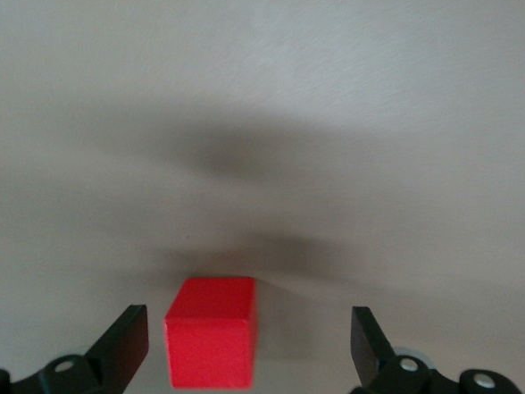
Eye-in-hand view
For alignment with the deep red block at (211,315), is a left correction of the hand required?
Yes
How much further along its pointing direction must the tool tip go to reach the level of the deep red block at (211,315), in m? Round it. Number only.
0.04
